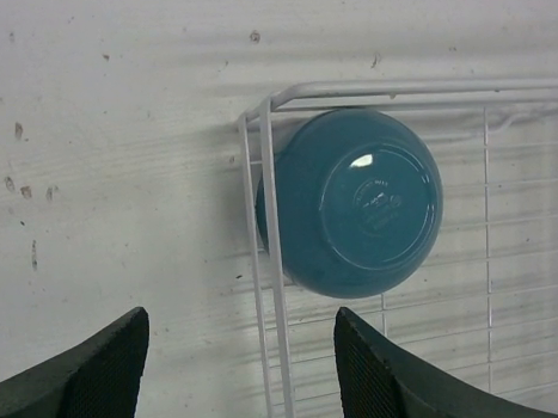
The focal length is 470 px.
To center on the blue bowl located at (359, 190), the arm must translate right.
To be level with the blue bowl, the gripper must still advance 4.5 inches.
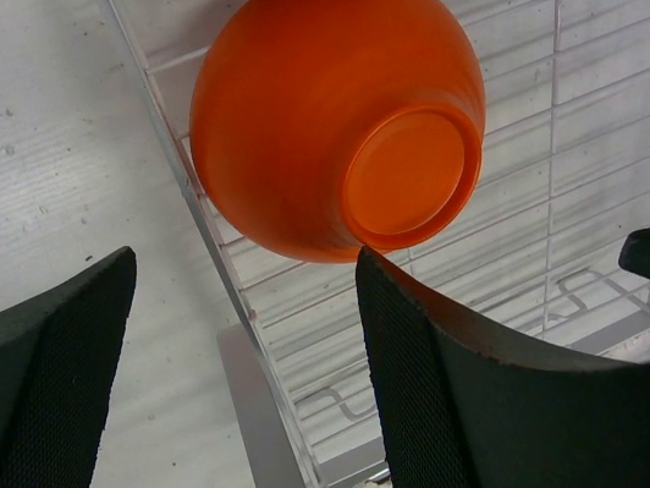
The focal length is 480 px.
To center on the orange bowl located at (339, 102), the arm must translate right.
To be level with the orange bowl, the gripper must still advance 1.1 inches.
